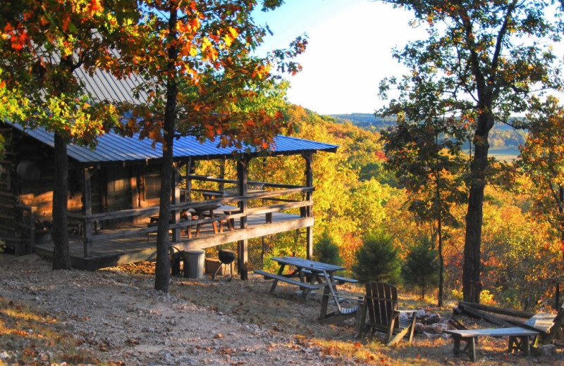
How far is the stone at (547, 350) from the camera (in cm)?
912.5
